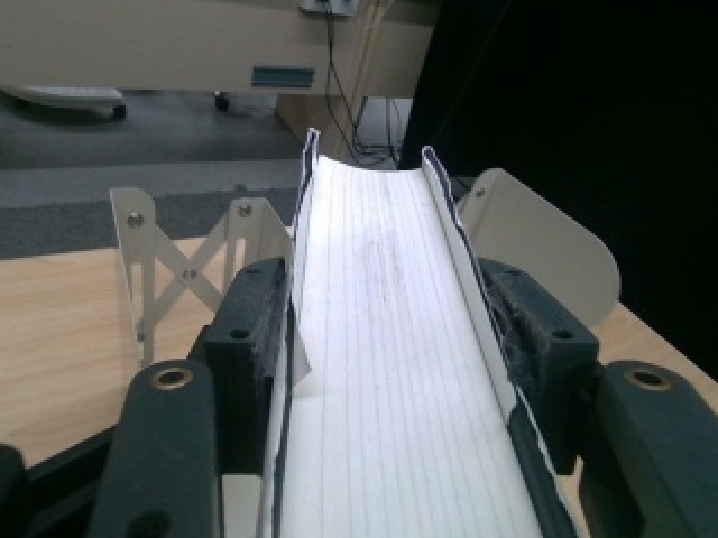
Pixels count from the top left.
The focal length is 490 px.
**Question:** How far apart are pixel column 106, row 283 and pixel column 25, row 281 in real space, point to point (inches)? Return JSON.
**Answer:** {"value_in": 2.6}

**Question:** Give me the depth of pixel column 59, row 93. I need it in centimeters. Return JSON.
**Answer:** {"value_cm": 161.7}

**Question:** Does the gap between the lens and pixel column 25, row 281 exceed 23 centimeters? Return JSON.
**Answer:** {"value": true}

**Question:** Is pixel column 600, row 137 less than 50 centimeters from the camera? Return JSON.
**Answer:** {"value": false}

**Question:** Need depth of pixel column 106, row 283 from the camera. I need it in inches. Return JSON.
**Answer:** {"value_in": 16.8}

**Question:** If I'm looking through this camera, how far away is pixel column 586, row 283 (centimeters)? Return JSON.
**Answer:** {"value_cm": 36.4}

